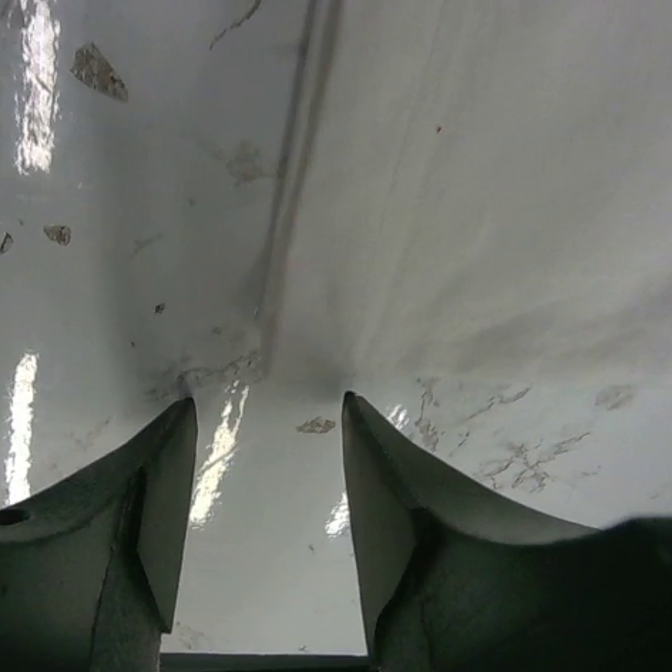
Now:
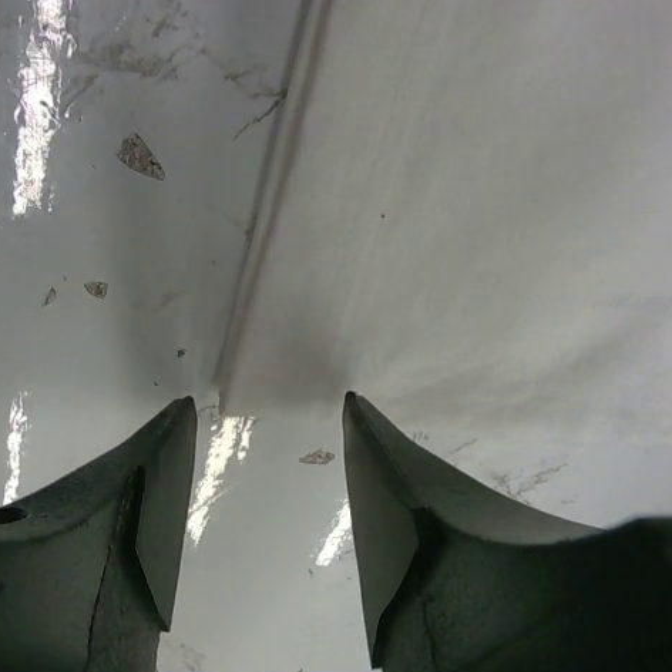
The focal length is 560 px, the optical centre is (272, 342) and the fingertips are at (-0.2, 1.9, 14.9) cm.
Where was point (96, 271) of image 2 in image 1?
[56, 213]
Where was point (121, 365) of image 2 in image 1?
[93, 323]
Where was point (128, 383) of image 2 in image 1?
[102, 345]
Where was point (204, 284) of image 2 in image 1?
[182, 227]
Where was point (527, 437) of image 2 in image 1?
[549, 403]
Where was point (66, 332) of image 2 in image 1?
[27, 285]
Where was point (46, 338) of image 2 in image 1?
[5, 292]
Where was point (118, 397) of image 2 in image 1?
[93, 360]
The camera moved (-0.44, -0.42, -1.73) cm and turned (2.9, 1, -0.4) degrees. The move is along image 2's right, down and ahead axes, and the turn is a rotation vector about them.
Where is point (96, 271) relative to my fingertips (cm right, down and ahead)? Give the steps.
Same point in image 1: (56, 213)
Lens distortion: small
Corrected for the turn = (56, 213) rotated by (-2.9, -1, 0.4) degrees = (48, 240)
Disparity in x = 48 − 96 = -48 px
Pixels from centre = 48 − 272 = -224 px
Depth = (focal length × move right − pixels from centre × move ahead) ÷ disparity = (560 × (-0.44) − (-224) × (-1.73)) ÷ (-48) = (-246.4 − 387.52) ÷ (-48) = -633.92 ÷ (-48) = 13.2 cm
Right of the camera = (x − centre x) × depth ÷ focal length = (96 − 272) × 13.2 ÷ 560 = -4.1 cm
Down from the camera = (y − centre y) × depth ÷ focal length = (271 − 342) × 13.2 ÷ 560 = -1.7 cm
Offset = (right, down, depth) − fingertips = (-4.1, -1.7, 13.2) − (-0.2, 1.9, 14.9) = (-3.9, -3.6, -1.7) cm
Would closing now pinch that exact spot? no
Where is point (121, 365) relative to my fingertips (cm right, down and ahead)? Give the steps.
Same point in image 1: (93, 323)
Lens distortion: small
Corrected for the turn = (93, 323) rotated by (-2.9, -1, 0.4) degrees = (82, 350)
Disparity in x = 82 − 121 = -39 px
Pixels from centre = 82 − 272 = -190 px
Depth = (focal length × move right − pixels from centre × move ahead) ÷ disparity = (560 × (-0.44) − (-190) × (-1.73)) ÷ (-39) = (-246.4 − 328.7) ÷ (-39) = -575.1 ÷ (-39) = 14.7 cm
Right of the camera = (x − centre x) × depth ÷ focal length = (121 − 272) × 14.7 ÷ 560 = -4.0 cm
Down from the camera = (y − centre y) × depth ÷ focal length = (365 − 342) × 14.7 ÷ 560 = 0.6 cm
Offset = (right, down, depth) − fingertips = (-4.0, 0.6, 14.7) − (-0.2, 1.9, 14.9) = (-3.8, -1.3, -0.2) cm
Would closing now pinch that exact spot? maybe
